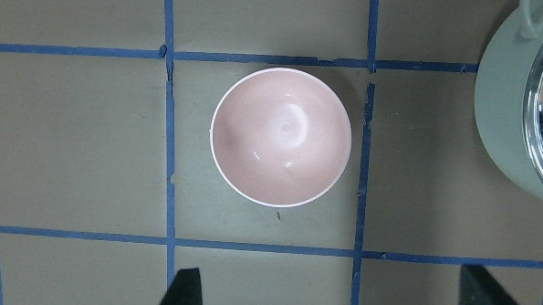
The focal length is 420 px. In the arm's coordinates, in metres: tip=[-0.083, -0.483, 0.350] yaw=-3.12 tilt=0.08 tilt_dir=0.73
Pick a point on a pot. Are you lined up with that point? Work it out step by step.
Pot: at (530, 77)
Going straight down, the gripper lands at: (323, 129)
Offset right in the picture ≈ 0.179 m
Offset up in the picture ≈ 0.064 m
Picture right, in the arm's axes = (cos(yaw), sin(yaw)) = (cos(-3.12), sin(-3.12)) = (-1.000, -0.022)
Picture up, in the arm's axes = (-sin(yaw), cos(yaw)) = (0.022, -1.000)
Move = offset right · picture right + offset up · picture up = 0.179 · (-1.000, -0.022) + 0.064 · (0.022, -1.000) = (-0.178, -0.068) m
Target = tip + move = (-0.083, -0.483) + (-0.178, -0.068) = (-0.261, -0.551) m
Length of the move = √((-0.178)² + (-0.068)²) = 0.191 m
Lined up (within 0.02 m)? 0.191 ≥ 0.02, so no
